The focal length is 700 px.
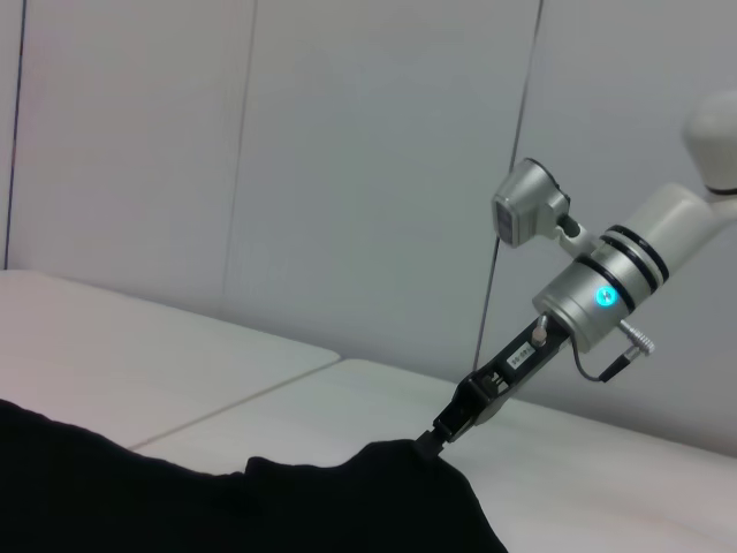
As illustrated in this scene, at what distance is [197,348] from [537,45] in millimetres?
517

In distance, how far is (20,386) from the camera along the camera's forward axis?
0.615 metres

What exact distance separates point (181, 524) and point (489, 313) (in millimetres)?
511

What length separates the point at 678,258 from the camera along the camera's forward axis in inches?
20.36

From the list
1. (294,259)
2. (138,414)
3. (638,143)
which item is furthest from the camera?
(294,259)

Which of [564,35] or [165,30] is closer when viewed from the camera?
[564,35]

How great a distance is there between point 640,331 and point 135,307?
0.640 meters

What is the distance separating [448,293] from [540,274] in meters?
0.113

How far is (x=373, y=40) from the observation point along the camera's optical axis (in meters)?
0.863

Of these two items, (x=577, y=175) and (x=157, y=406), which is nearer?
(x=157, y=406)

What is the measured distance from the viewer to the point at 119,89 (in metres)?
0.992

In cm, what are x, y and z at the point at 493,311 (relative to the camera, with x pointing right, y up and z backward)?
(16.1, -3.8, -85.3)

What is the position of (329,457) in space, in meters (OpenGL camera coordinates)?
(-0.025, -0.147, -0.582)

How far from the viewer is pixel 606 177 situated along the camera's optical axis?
0.782 m

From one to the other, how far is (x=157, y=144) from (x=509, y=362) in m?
0.660

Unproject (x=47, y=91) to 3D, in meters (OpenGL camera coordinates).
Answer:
(-0.456, 0.276, -1.032)

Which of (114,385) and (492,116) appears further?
(492,116)

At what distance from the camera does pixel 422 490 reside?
1.685ft

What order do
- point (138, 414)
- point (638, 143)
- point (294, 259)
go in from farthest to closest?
point (294, 259) > point (638, 143) > point (138, 414)

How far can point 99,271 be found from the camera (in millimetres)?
1044

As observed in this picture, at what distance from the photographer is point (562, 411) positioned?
819 millimetres

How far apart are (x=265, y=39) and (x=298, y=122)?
0.115 metres

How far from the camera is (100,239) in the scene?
3.400 ft
